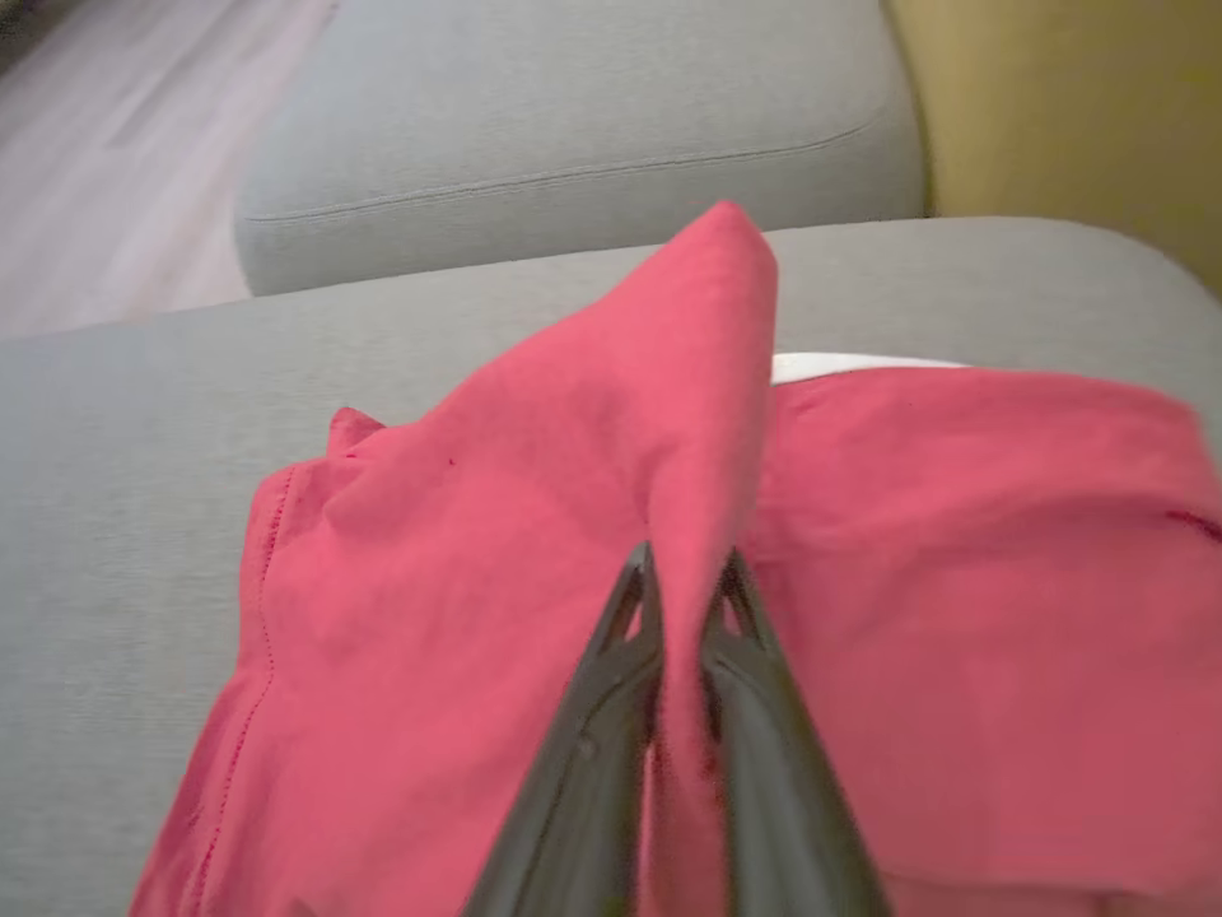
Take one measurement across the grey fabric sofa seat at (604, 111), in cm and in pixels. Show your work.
True size ~ 52.7 cm
Edge pixels: (254, 153), (904, 76)
Size in pixels = sqrt((904 - 254)**2 + (153 - 76)**2) = 655 px
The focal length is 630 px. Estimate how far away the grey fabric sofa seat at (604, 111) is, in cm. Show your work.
Distance = focal length * true size / size in pixels = 630 * 52.7 / 655 = 50.7 cm
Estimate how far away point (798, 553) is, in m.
0.184
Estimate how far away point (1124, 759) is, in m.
0.150
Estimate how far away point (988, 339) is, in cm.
28.2
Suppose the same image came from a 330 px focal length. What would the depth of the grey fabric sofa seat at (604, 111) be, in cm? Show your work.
Distance = focal length * true size / size in pixels = 330 * 52.7 / 655 = 26.6 cm
